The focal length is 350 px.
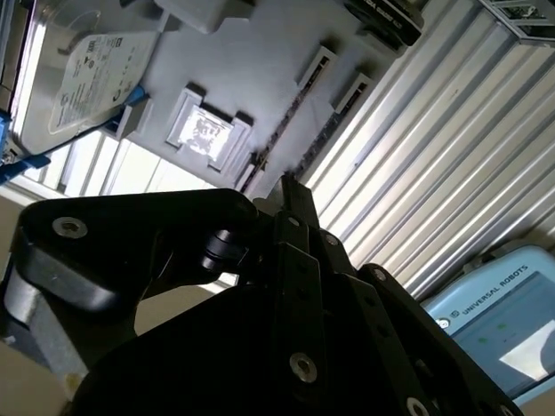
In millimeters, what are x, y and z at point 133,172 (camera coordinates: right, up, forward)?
(-141, 35, 344)

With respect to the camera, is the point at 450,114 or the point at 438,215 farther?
the point at 438,215

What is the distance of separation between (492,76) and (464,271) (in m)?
0.20

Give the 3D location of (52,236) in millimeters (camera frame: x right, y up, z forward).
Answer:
(-46, -6, 72)

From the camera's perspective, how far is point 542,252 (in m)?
0.34

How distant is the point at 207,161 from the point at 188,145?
0.074ft

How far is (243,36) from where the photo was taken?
27.8 cm

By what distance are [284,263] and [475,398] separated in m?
0.05

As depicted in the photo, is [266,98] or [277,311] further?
[266,98]

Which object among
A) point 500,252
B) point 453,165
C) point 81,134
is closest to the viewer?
point 81,134

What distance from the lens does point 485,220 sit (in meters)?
0.36

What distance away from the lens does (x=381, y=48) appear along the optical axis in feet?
0.93

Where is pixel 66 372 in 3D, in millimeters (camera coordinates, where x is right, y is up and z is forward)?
(-40, -31, 66)

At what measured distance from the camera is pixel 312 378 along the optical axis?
0.198ft

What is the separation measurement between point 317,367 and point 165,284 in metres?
0.06

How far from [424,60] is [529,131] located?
0.12 metres

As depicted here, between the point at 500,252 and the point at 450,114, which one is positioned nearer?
the point at 450,114

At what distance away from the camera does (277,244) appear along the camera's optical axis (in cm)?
10.3

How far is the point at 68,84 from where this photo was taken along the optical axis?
0.619 ft

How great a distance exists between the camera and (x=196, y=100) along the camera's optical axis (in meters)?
0.29

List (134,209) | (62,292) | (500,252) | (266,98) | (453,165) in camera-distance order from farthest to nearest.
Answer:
1. (500,252)
2. (453,165)
3. (266,98)
4. (134,209)
5. (62,292)

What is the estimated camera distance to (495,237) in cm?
37.3

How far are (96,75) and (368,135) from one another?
0.733 ft
